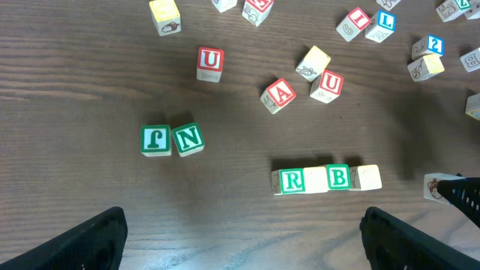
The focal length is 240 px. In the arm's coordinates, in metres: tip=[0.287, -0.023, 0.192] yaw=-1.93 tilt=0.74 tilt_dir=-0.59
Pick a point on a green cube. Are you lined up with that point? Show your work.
Green cube: at (155, 141)
Spot straight below the gripper: (205, 207)
Gap right in the picture ~ -0.059 m
Gap up in the picture ~ 0.068 m
Picture right, in the arm's axes = (cos(yaw), sin(yaw)) = (cos(-1.93), sin(-1.93)) = (-0.352, -0.936)
Picture up, in the arm's axes = (-sin(yaw), cos(yaw)) = (0.936, -0.352)
Move = gap right * picture right + gap up * picture up = -0.059 * (-0.352, -0.936) + 0.068 * (0.936, -0.352) = (0.084, 0.031) m
New position = tip + move = (0.287, -0.023) + (0.084, 0.031) = (0.371, 0.008) m
Distance to move = sqrt(0.084**2 + 0.031**2) = 0.090 m
Lined up (within 0.02 m)? 0.090 >= 0.02, so no
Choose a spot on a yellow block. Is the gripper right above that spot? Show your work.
Yellow block: at (433, 64)
Spot straight below the gripper: (205, 207)
Gap right in the picture ~ 0.330 m
Gap up in the picture ~ 0.210 m
Picture right, in the arm's axes = (cos(yaw), sin(yaw)) = (cos(-1.93), sin(-1.93)) = (-0.352, -0.936)
Picture up, in the arm's axes = (-sin(yaw), cos(yaw)) = (0.936, -0.352)
Move = gap right * picture right + gap up * picture up = 0.330 * (-0.352, -0.936) + 0.210 * (0.936, -0.352) = (0.080, -0.383) m
New position = tip + move = (0.287, -0.023) + (0.080, -0.383) = (0.367, -0.406) m
Distance to move = sqrt(0.080**2 + (-0.383)**2) = 0.391 m
Lined up (within 0.02 m)? 0.391 >= 0.02, so no
